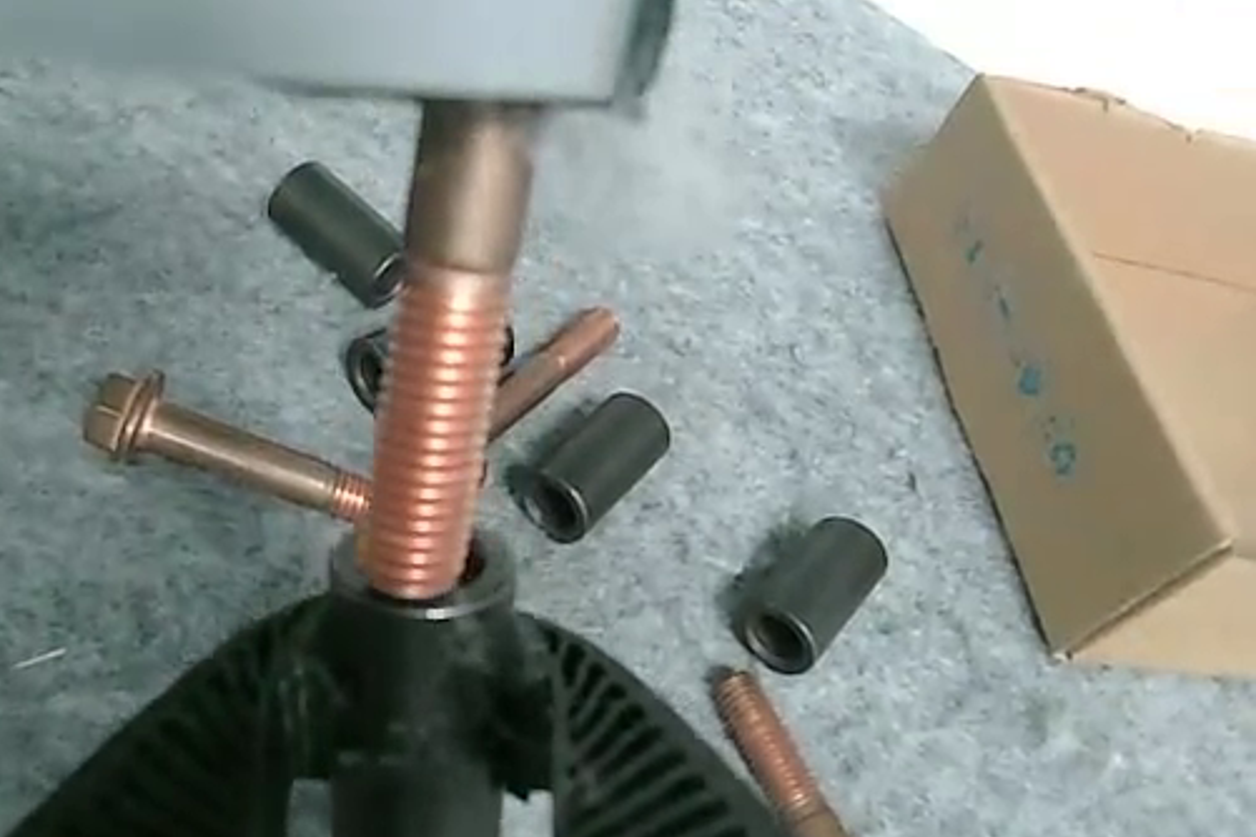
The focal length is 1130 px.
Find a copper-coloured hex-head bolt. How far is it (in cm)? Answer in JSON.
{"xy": [134, 419], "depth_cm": 21.1}
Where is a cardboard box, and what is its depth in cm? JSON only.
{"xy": [1074, 231], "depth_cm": 27.2}
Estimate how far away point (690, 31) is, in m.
0.381
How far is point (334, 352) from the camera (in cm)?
25.0
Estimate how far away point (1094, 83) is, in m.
0.405
